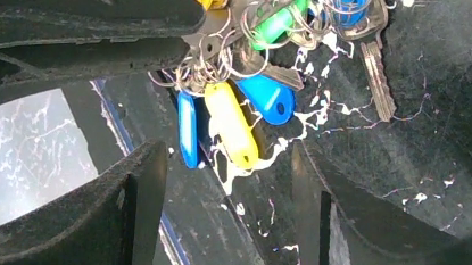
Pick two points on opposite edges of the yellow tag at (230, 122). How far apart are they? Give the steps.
True size ~ 4.6 cm
Edge pixels: (213, 84), (250, 168)
Size in pixels = sqrt((250 - 213)**2 + (168 - 84)**2) = 92 px
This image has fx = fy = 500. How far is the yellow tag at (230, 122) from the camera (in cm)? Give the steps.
Depth = focal length * true size / size in pixels = 500 * 4.6 / 92 = 25.0 cm
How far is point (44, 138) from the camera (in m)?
0.445
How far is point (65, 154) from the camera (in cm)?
41.7
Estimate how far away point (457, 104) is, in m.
0.169
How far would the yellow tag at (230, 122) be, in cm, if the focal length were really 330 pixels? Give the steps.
Depth = focal length * true size / size in pixels = 330 * 4.6 / 92 = 16.5 cm
